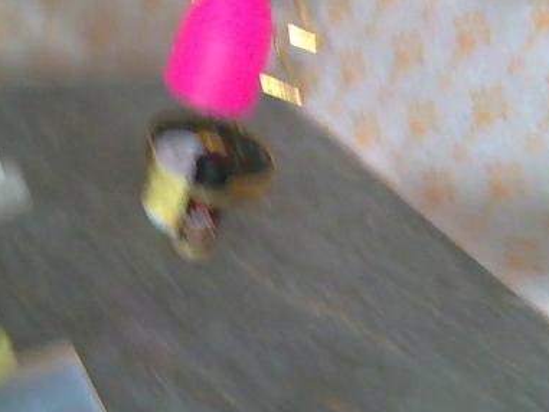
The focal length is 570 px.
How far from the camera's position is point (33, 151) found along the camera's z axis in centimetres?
58.2

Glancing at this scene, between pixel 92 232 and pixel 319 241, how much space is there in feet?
0.796

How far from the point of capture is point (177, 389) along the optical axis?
16.28 inches

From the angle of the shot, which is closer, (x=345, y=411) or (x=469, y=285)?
(x=345, y=411)

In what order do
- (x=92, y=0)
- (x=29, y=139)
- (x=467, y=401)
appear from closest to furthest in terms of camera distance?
(x=467, y=401)
(x=29, y=139)
(x=92, y=0)

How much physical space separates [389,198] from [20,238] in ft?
1.533

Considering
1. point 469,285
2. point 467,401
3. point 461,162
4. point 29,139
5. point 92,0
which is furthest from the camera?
point 92,0

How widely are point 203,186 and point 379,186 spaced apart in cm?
34.9

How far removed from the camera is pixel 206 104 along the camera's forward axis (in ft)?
1.558

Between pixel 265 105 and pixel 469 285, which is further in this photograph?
pixel 265 105

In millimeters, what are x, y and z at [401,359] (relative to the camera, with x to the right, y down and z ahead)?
(119, 145, 520)

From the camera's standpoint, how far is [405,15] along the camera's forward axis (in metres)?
0.776

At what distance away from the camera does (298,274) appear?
0.569 m

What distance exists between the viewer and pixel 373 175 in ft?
2.619

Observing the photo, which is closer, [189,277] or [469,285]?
[189,277]

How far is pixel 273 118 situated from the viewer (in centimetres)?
83.0

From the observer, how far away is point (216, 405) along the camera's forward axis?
0.414 metres

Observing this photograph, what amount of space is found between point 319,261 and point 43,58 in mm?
492

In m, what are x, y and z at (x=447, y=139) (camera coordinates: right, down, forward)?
(0.229, -0.088, 0.751)

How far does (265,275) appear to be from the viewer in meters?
0.550

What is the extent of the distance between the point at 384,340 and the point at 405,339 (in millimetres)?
27

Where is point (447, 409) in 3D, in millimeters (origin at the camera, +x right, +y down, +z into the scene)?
(154, 182, 488)

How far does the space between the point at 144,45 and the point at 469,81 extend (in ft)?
1.581
